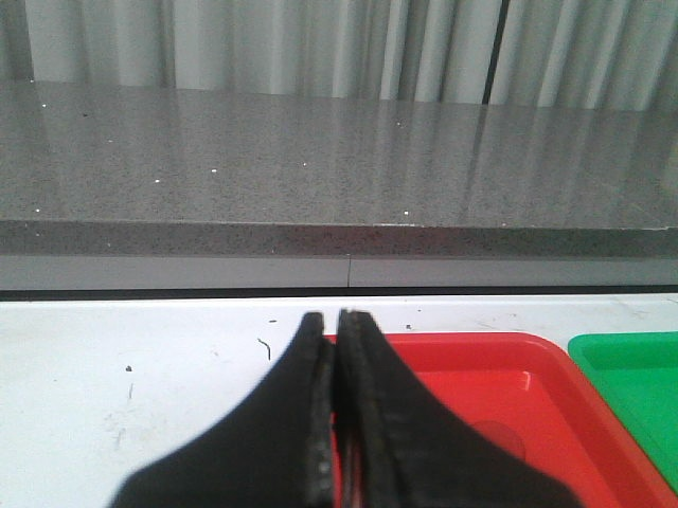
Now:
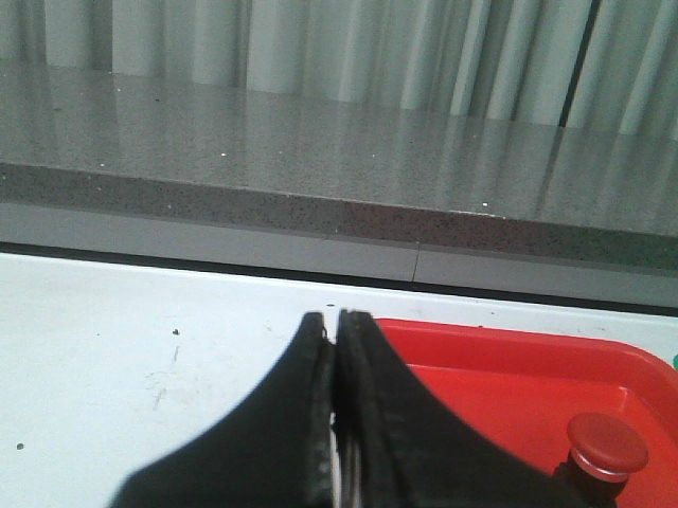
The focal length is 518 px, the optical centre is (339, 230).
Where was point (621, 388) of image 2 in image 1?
[525, 373]
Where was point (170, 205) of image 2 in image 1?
[109, 243]
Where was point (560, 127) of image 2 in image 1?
[484, 105]
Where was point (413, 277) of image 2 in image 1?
[348, 282]
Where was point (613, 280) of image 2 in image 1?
[523, 269]
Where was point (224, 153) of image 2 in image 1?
[157, 180]
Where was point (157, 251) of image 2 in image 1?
[102, 285]
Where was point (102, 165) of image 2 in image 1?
[37, 211]
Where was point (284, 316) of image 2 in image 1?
[230, 339]
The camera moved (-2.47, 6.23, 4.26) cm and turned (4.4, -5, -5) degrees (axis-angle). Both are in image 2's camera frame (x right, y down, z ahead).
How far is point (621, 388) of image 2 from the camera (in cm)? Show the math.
Same point in image 1: (525, 373)
Lens distortion: small
Corrected for the turn = (525, 373) rotated by (-4.4, 5, 5) degrees = (568, 442)
Shift in y = 442 - 388 = 54 px
Pixels from centre = 442 - 230 = 212 px
Depth = (focal length * move down - pixels from centre * move ahead) / shift = (518 * 6.23 - 212 * 4.26) / 54 = (3227.14 - 903.12) / 54 = 2324.02 / 54 = 43.0 cm
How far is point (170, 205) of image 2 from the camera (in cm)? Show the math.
Same point in image 1: (109, 243)
Lens distortion: small
Corrected for the turn = (109, 243) rotated by (-4.4, 5, 5) degrees = (159, 264)
Shift in y = 264 - 205 = 59 px
Pixels from centre = 264 - 230 = 34 px
Depth = (focal length * move down - pixels from centre * move ahead) / shift = (518 * 6.23 - 34 * 4.26) / 59 = (3227.14 - 144.84) / 59 = 3082.3 / 59 = 52.2 cm
